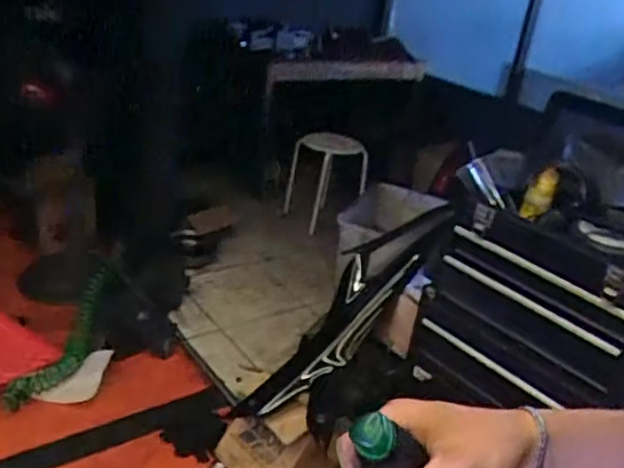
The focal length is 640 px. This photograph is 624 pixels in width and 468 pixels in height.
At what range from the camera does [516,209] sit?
1.447 m

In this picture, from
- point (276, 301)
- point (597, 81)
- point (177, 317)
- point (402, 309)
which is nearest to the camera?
point (597, 81)

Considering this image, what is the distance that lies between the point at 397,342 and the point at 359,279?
0.205 m

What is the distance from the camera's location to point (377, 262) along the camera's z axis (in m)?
1.780

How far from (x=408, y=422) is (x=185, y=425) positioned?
173.1 cm

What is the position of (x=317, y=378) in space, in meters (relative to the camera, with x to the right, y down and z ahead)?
(0.015, 0.367, 1.629)

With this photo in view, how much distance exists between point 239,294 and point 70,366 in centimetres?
83.2

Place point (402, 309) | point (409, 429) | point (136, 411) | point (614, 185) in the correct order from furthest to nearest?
point (136, 411) > point (402, 309) > point (614, 185) > point (409, 429)

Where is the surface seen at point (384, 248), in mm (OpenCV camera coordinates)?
(201, 41, 1779)

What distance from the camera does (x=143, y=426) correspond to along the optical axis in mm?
2005

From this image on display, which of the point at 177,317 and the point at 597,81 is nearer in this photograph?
the point at 597,81

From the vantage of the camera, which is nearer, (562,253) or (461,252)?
(562,253)

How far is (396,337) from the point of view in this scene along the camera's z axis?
1664 millimetres

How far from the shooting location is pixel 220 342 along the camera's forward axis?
2.381 metres

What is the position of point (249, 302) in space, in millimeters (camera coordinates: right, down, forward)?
(-264, 290, 2702)

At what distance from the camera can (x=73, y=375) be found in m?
2.105

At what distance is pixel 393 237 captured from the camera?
1807 mm

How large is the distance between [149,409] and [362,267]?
33.90 inches

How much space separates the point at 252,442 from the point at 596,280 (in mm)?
980

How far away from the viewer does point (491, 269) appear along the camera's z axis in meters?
1.377

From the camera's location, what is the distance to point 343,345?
1698 mm

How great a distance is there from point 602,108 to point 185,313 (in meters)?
1.682

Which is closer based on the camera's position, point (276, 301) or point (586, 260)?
point (586, 260)
